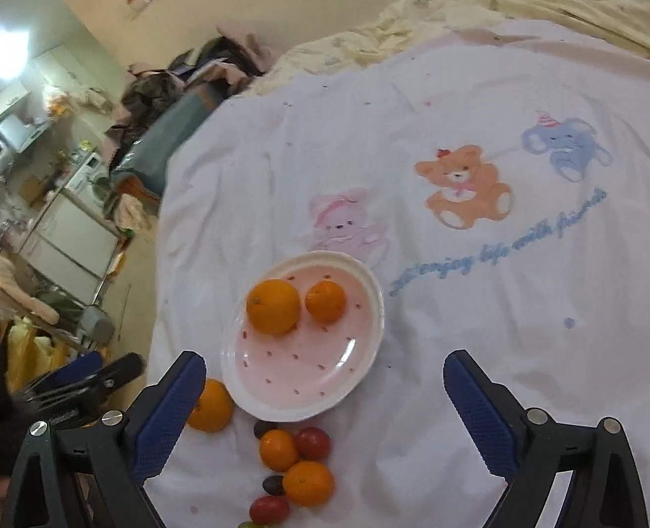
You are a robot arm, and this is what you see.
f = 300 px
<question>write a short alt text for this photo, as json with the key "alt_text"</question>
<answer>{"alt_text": "a gripper reaching over a bed with a white cartoon-print sheet, with fruit on and beside a round plate"}</answer>
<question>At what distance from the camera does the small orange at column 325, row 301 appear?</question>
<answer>About 30.8cm</answer>
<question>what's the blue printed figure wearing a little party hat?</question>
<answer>a cartoon elephant</answer>
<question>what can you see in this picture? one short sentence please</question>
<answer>a plate with two orange fruits, more fruit beside it, a white sheet with cartoon animals, gripper jaws, and a cluttered room behind.</answer>
